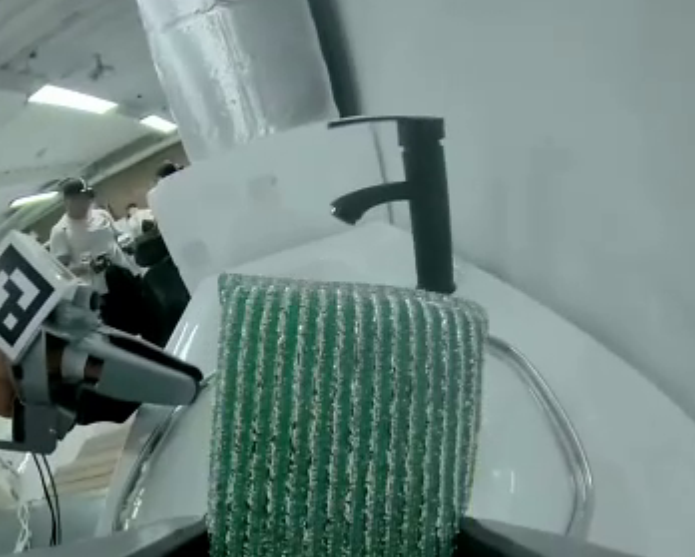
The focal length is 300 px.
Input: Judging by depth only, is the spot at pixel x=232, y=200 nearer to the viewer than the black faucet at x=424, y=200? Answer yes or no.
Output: no
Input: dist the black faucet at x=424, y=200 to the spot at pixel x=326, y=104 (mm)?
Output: 528 millimeters
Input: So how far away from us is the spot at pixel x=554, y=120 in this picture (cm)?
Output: 23.6 centimeters
